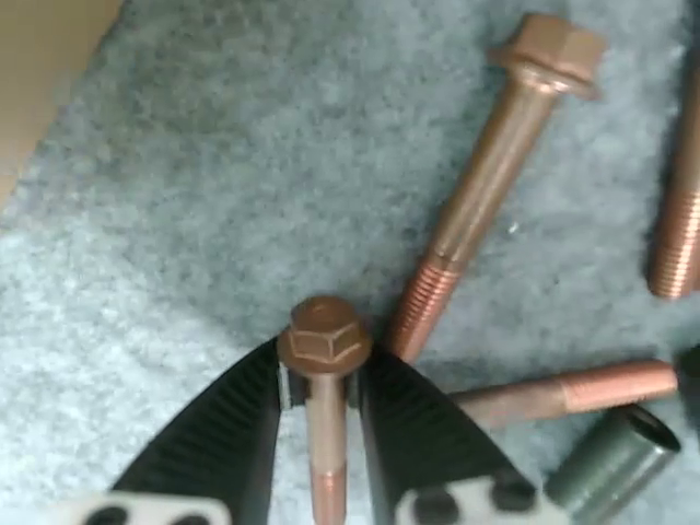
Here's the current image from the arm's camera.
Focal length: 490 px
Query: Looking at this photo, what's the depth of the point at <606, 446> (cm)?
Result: Depth: 12.5 centimeters.
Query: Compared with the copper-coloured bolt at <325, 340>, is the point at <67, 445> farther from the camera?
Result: Yep.
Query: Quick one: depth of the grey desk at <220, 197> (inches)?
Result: It's about 4.0 inches away.
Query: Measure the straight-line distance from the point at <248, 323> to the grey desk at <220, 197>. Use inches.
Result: Roughly 1.2 inches in a straight line.
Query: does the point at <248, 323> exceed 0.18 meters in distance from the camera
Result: Nope.
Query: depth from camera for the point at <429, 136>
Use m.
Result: 0.098 meters from the camera.
